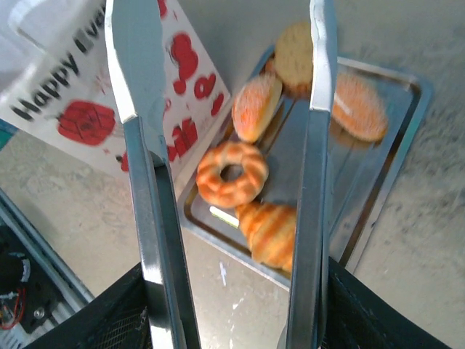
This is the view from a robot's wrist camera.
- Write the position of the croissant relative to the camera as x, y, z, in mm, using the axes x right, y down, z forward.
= 42, 64, 352
